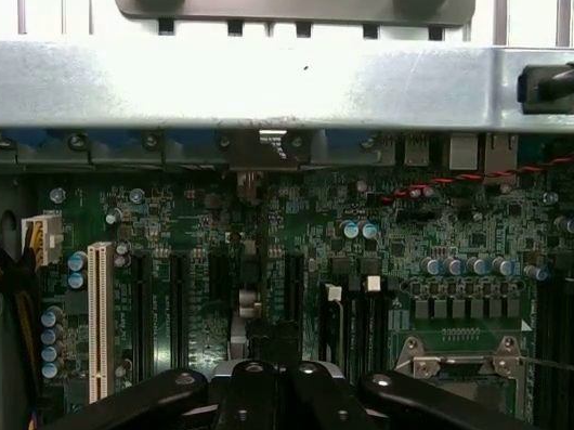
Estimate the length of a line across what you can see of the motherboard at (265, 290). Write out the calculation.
Actual size ≈ 27.2 cm
Edge pixels: (42, 290), (539, 291)
Apparent size = √((539 - 42)² + (291 - 290)²) = 497 px
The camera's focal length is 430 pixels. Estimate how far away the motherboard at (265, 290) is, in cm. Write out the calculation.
Depth = focal length · actual size / apparent size = 430 · 27.2 / 497 = 23.5 cm
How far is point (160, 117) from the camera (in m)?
0.077
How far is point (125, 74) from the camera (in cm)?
7.6
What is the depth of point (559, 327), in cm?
23.6
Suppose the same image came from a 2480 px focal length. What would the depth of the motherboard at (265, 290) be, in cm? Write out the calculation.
Depth = focal length · actual size / apparent size = 2480 · 27.2 / 497 = 135.7 cm
